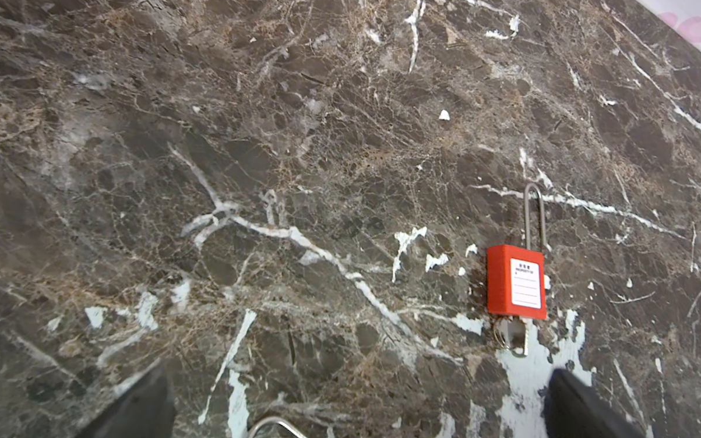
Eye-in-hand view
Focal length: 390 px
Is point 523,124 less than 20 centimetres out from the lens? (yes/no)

No

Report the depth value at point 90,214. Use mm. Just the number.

207

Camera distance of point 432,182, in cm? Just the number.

29.7

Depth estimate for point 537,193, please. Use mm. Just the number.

335

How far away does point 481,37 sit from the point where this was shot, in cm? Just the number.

34.4

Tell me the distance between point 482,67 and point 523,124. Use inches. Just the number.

2.4

